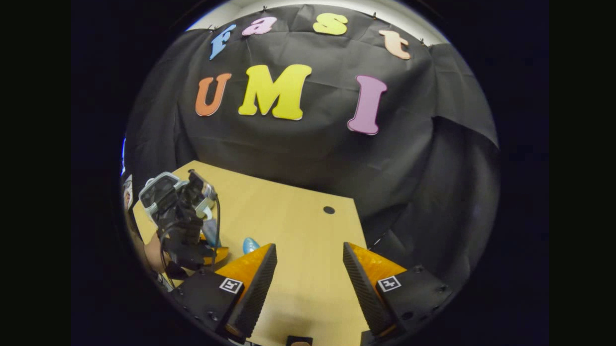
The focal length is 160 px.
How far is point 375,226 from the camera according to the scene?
100.7 cm

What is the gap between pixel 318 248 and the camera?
51.7 centimetres

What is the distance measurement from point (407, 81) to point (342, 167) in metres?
0.685

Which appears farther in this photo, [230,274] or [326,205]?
[326,205]

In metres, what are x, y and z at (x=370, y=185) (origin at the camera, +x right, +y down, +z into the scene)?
(0.357, 0.075, 0.885)

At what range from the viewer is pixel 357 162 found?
0.834 m

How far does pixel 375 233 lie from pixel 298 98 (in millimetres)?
1088

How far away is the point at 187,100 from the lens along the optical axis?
697 mm

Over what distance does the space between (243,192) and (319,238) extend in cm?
44.5

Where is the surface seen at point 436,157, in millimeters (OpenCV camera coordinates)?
(743, -123, 733)

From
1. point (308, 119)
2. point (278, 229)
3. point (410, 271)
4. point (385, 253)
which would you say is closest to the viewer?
point (410, 271)

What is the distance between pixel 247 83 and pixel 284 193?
27.64 inches

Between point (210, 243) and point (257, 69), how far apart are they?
88.0 cm

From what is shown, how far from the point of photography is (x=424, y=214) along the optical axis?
2.536ft

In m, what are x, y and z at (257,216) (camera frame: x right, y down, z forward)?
(-0.205, 0.199, 0.618)

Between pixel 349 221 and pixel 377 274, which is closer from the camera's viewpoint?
pixel 377 274

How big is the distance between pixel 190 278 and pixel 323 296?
435 mm

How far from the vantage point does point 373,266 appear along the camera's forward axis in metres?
0.093

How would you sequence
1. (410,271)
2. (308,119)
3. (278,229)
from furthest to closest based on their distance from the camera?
1. (308,119)
2. (278,229)
3. (410,271)

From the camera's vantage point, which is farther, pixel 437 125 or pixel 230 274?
pixel 437 125

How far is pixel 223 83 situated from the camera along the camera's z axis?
0.688 meters

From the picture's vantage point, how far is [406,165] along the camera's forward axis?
2.681 ft

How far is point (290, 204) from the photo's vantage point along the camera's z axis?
75.0 centimetres
